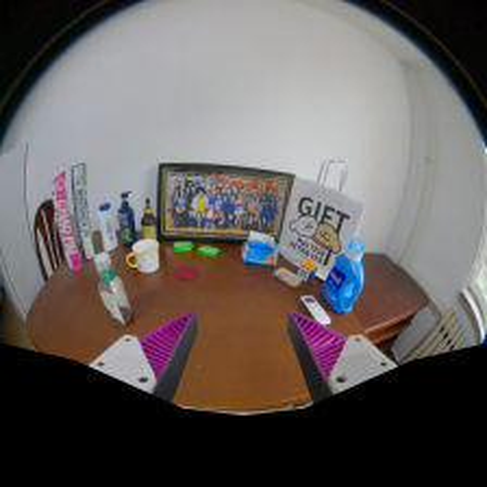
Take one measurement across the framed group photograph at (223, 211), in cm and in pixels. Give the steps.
Physical size ≈ 32.6 cm
Edges: (222, 240), (227, 166)
Size in the image = √((227 - 222)² + (240 - 166)²) = 74 px
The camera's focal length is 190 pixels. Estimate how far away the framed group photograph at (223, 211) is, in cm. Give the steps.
Distance = focal length · physical size / size in the image = 190 · 32.6 / 74 = 83.7 cm
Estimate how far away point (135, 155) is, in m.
0.692
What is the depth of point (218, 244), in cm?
84.8
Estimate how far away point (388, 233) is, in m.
1.154
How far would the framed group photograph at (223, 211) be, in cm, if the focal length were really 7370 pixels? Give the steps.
Distance = focal length · physical size / size in the image = 7370 · 32.6 / 74 = 3246.8 cm
